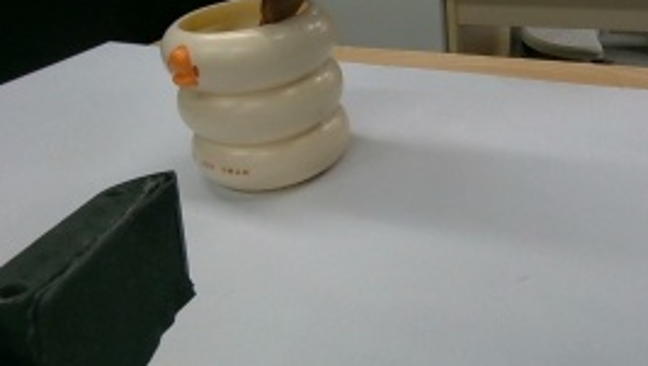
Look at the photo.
**How far does pixel [212, 262] lie from the point of view of this shot in m? Format: JSON**
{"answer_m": 0.281}

**What's the 3D distance pixel [231, 202] to pixel [309, 6] in m? Format: JSON**
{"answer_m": 0.126}

**What's the depth to pixel [481, 318] in m? Format: JSON**
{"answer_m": 0.215}

